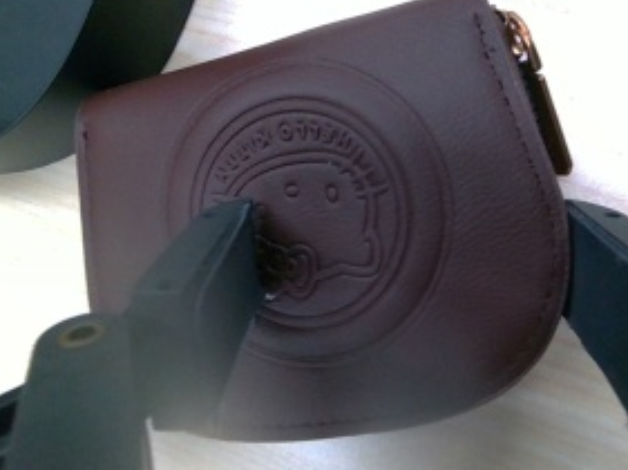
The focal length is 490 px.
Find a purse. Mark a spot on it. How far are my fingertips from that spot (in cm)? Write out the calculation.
Where the fingertips would meet: at (399, 229), depth ≈ 11.2 cm
Purse: at (374, 124), depth ≈ 9.5 cm
Forward = object depth − fingertip depth = 9.5 − 11.2 = -1.7 cm
Right of the fingertips ≈ -0.6 cm
Down from the fingertips ≈ -2.2 cm
Straight-line distance = √(forward² + right² + down²) = √((-1.7)² + (-0.6)² + (-2.2)²) = 2.8 cm
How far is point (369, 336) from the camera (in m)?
0.10
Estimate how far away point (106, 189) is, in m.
0.11
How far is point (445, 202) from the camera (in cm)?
9.4
